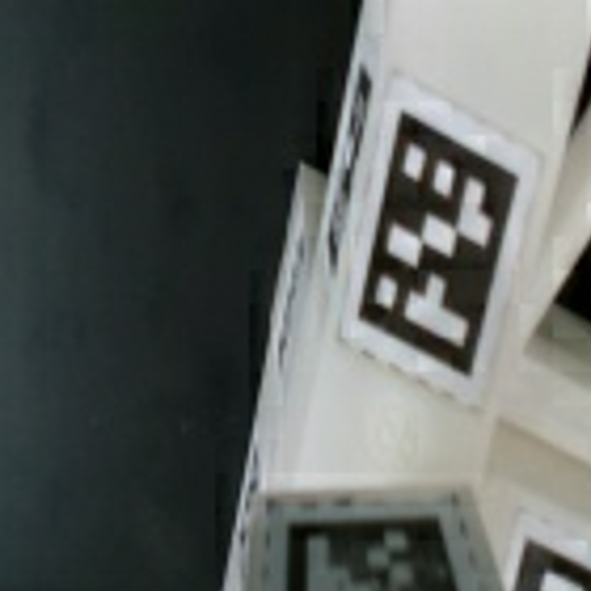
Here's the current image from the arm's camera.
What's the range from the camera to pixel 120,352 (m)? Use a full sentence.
The camera depth at pixel 120,352 is 0.211 m.
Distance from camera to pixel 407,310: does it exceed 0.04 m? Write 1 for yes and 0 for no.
1
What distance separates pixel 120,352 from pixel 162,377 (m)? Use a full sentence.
The distance from pixel 120,352 to pixel 162,377 is 0.014 m.
